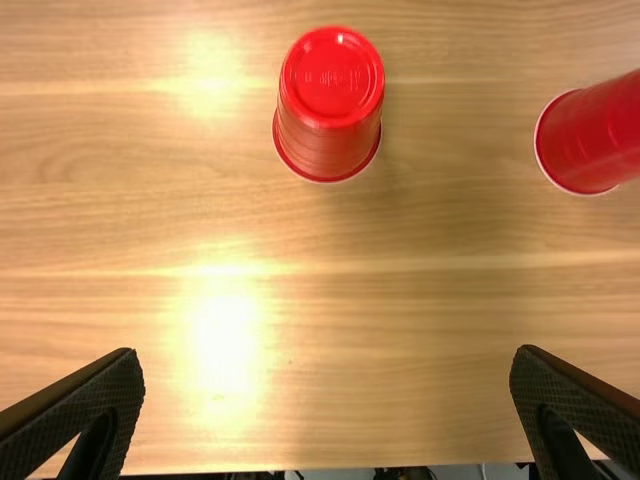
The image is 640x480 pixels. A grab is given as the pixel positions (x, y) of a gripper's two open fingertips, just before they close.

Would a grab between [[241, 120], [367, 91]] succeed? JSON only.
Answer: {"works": false, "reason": "finger_hits_object"}

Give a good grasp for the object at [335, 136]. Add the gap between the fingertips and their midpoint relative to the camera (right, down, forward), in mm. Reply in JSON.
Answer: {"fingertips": [[265, 102], [390, 124]], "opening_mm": 84, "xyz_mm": [3, -83, 259]}

